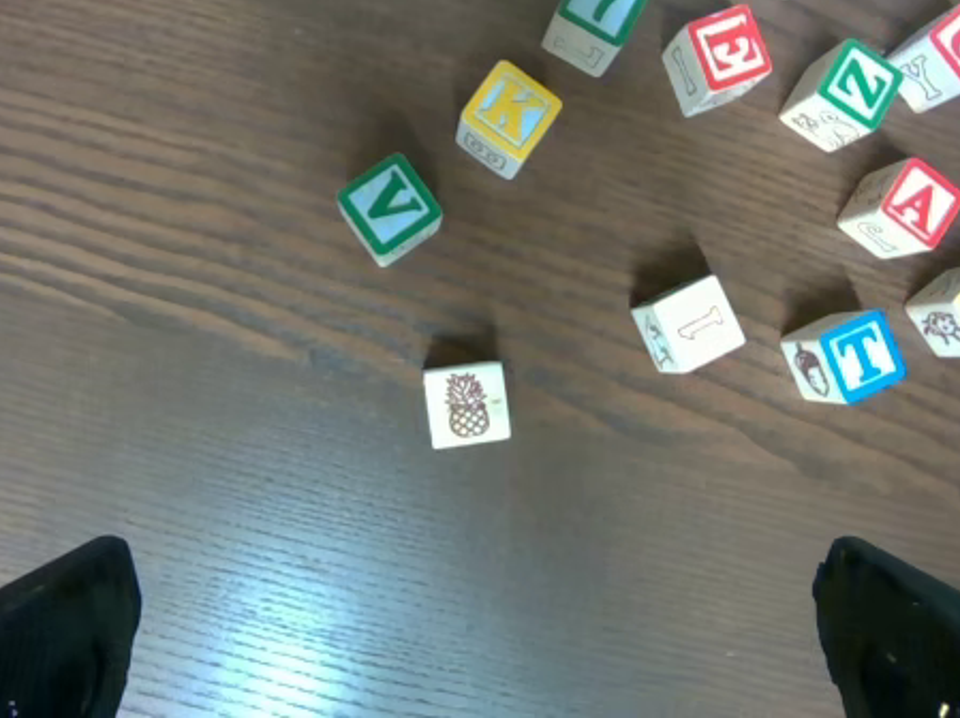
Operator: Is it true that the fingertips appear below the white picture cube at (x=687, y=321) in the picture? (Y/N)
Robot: Y
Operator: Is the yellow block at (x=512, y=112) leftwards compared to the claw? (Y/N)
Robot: N
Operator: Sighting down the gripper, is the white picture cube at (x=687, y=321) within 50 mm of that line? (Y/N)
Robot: N
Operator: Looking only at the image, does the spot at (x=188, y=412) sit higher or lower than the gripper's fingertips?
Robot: Higher
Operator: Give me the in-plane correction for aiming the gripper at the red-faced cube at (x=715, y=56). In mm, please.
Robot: 99 mm right and 50 mm up
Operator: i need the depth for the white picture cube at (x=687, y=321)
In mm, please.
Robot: About 274 mm
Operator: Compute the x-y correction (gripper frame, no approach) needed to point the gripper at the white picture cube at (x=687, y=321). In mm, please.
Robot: 86 mm right and 44 mm down
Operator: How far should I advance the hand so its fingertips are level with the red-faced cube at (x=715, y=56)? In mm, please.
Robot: About 230 mm
